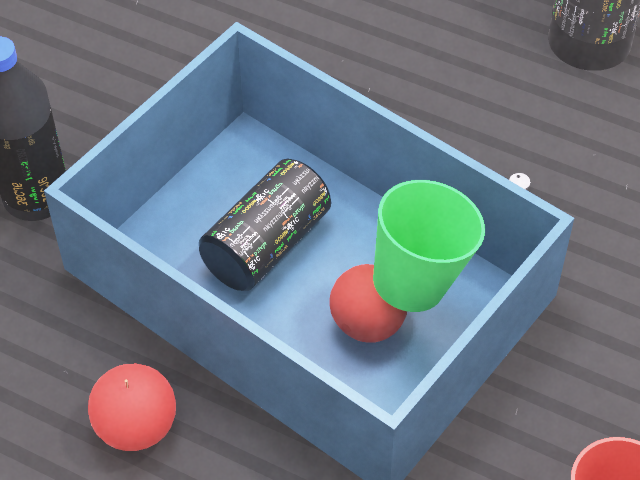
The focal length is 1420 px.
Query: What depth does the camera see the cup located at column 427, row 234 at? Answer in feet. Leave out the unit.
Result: 4.1
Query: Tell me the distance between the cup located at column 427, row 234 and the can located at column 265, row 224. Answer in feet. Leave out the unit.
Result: 0.5
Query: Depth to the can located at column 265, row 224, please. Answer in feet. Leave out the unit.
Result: 4.2
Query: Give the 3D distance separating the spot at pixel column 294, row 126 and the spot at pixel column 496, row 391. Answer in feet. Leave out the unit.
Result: 1.1
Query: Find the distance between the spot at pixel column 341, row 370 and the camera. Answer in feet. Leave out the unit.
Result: 4.2
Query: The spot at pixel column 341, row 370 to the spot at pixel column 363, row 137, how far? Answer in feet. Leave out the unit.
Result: 0.7
